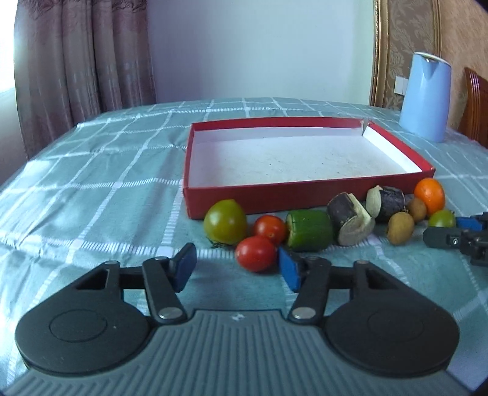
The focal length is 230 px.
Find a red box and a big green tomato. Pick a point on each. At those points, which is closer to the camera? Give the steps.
Red box: at (273, 164), depth ~ 28.3 cm
Big green tomato: at (224, 221), depth ~ 16.5 cm
Compare the depths: 16.5 < 28.3
Closer: big green tomato
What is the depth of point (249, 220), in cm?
20.1
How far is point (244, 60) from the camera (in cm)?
104.1
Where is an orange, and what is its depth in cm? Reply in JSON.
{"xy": [429, 190], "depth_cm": 17.9}
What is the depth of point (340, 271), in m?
0.09
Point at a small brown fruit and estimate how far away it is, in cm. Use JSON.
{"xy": [400, 224], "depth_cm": 15.9}
